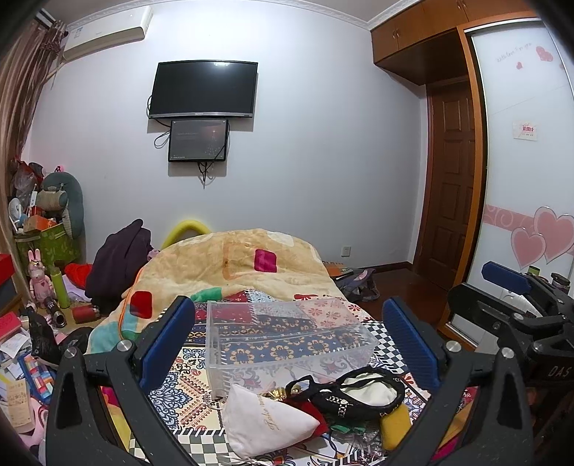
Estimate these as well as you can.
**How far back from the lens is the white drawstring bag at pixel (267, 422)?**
16.9 cm

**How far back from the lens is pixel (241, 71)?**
123.4 cm

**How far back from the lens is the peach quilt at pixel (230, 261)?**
77.1 cm

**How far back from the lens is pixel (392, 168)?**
188.7 cm

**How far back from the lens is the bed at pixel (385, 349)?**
38.0 cm

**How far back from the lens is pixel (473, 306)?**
8.6 cm

